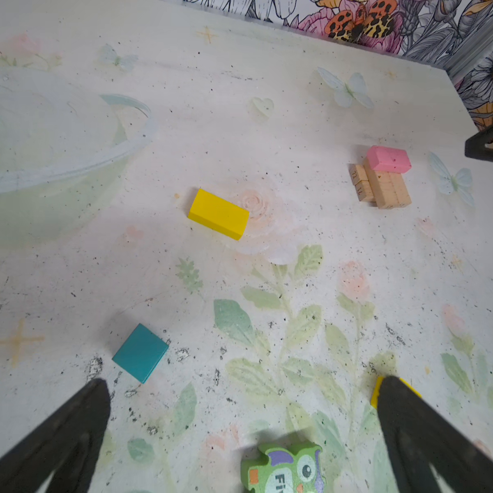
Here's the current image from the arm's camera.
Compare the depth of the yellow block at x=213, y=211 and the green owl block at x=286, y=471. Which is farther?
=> The yellow block
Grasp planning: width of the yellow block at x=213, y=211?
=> About 3.3 centimeters
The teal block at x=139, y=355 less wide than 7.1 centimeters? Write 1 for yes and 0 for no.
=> 1
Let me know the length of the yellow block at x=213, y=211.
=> About 6.0 centimeters
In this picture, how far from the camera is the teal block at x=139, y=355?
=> About 21.1 centimeters
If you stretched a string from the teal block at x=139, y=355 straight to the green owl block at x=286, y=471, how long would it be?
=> About 15.0 centimeters
